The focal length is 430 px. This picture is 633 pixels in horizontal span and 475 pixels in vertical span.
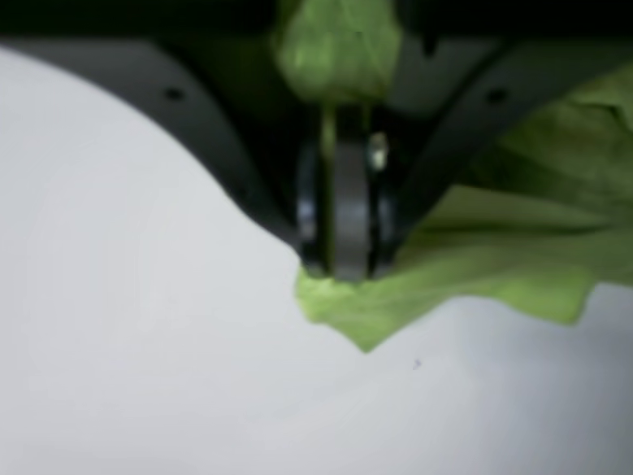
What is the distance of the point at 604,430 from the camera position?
35.6 cm

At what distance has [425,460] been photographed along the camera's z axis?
277mm

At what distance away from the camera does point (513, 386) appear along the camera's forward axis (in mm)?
307

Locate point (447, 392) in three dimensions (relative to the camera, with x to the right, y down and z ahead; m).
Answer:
(0.084, 0.099, 0.281)

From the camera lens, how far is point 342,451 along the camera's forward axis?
9.91 inches

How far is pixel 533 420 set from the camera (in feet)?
1.04

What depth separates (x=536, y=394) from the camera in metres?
0.32

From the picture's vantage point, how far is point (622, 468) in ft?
1.21

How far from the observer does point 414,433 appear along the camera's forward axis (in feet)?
0.89

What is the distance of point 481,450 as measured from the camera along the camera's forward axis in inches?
11.69
